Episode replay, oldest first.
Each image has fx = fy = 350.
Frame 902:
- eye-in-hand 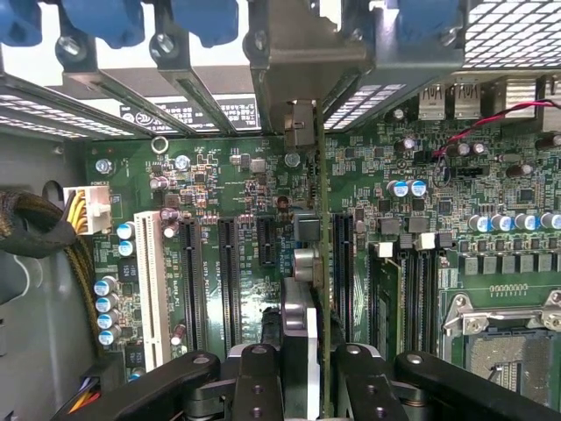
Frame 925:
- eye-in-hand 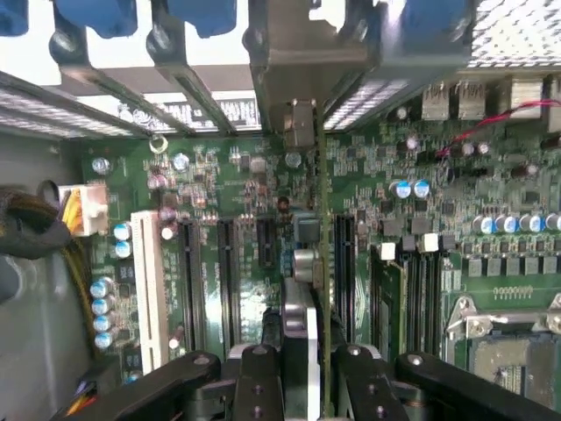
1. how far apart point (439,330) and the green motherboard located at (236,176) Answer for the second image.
13.9 centimetres.
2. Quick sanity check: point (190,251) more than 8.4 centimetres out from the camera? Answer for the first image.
Yep.
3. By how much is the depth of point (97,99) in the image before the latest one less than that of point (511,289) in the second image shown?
8.8 centimetres.
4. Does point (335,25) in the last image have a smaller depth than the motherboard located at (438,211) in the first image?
Yep.
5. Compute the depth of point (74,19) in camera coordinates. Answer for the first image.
6.3 centimetres.
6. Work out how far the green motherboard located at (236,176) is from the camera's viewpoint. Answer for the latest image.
18.1 centimetres.
